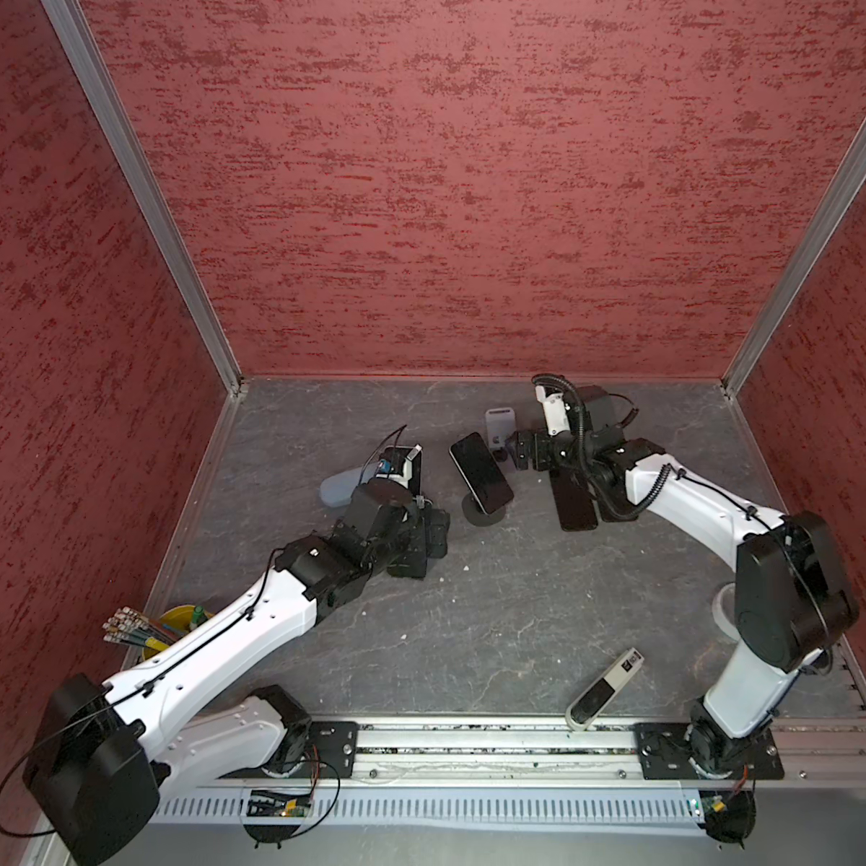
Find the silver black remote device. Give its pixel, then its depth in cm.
(584, 714), 74.1 cm
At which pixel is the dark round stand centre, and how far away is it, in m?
(475, 514), 0.971 m
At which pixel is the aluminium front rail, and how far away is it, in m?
(260, 753), 0.613 m
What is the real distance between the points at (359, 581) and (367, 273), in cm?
66.6
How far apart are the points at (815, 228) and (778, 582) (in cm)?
77.5
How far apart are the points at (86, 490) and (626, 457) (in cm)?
78.2
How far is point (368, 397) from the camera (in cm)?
120.6
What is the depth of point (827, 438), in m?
0.957
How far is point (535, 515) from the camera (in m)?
1.012
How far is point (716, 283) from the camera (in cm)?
106.2
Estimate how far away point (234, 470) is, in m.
1.074
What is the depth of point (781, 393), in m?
1.105
